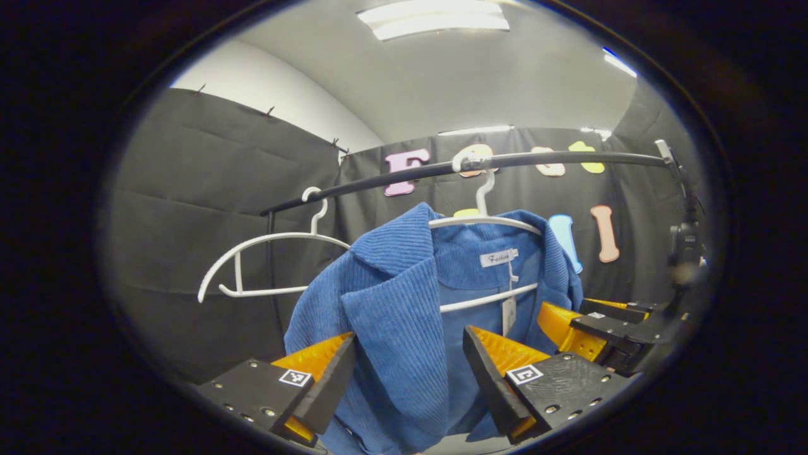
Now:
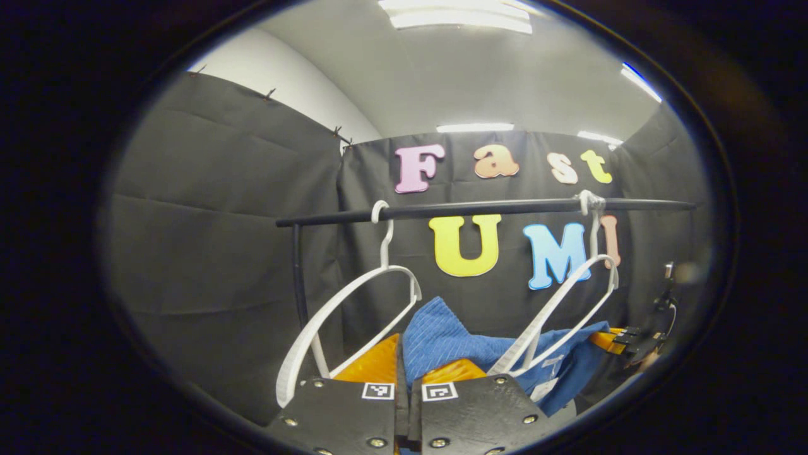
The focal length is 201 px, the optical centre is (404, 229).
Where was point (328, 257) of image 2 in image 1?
[324, 255]
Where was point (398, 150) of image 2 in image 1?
[387, 157]
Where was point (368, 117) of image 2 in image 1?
[373, 129]
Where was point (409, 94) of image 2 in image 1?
[407, 104]
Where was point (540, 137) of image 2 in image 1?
[524, 133]
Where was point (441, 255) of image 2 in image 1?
hidden
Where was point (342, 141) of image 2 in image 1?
[340, 152]
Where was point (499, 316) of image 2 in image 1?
hidden
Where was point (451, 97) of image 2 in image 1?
[448, 104]
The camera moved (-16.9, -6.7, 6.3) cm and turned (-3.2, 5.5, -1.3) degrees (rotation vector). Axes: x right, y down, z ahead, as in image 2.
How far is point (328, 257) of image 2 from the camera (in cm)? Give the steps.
In image 1: (324, 255)
Lens distortion: small
Without the rotation = (324, 255) rotated by (3.2, -5.5, 1.3) degrees = (301, 242)
Shift in x = 301 - 328 = -27 px
Pixels from centre = 301 - 404 = -103 px
Depth = (focal length * move right - pixels from centre * move ahead) / shift = (201 * (-16.9) - (-103) * 6.3) / (-27) = (-3396.9 - (-648.9)) / (-27) = -2748 / (-27) = 101.8 cm
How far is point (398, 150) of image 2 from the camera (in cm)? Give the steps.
In image 1: (387, 157)
Lens distortion: too large to triangulate
Depth: about 111.9 cm
